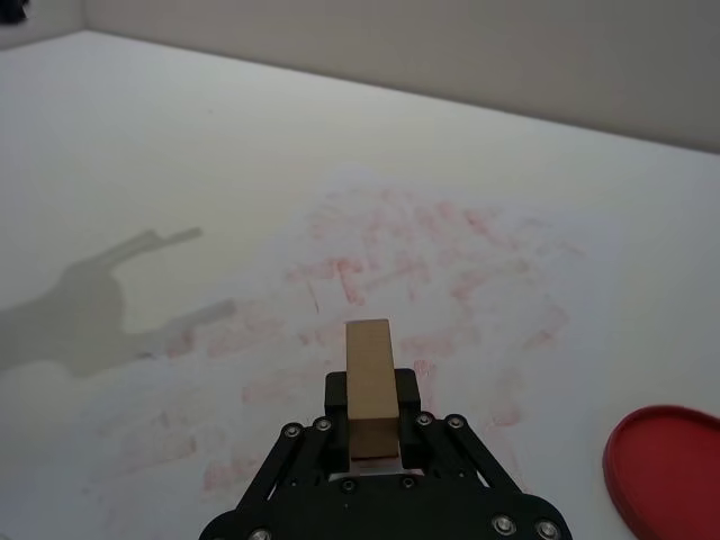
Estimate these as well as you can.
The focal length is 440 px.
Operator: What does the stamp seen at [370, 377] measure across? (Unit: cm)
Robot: approx. 1.8 cm
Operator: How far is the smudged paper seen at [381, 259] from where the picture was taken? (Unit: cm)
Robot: approx. 27.3 cm
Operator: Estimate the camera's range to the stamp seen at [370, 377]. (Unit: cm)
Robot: approx. 16.4 cm
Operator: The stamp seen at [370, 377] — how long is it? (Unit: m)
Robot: approx. 0.053 m
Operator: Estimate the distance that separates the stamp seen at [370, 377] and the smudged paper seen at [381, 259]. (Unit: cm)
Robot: approx. 11.9 cm
